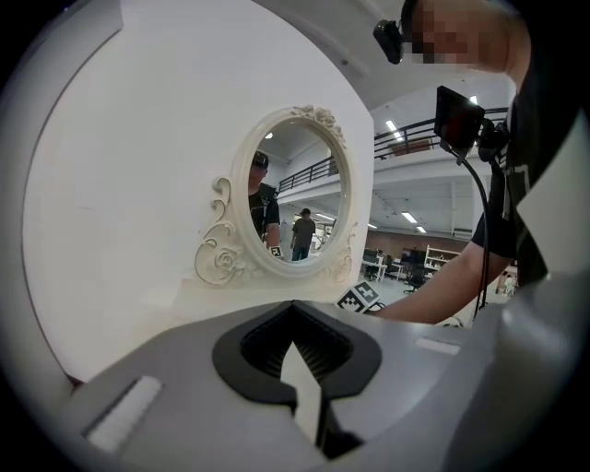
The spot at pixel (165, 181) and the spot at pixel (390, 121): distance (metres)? 5.28 m.
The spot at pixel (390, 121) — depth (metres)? 2.93 m.
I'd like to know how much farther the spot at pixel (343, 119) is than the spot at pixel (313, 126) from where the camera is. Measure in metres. 0.10 m.
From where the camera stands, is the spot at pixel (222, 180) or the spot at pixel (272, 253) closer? The spot at pixel (222, 180).
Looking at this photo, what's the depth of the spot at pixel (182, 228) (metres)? 0.34 m.
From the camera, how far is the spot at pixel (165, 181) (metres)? 0.30 m.
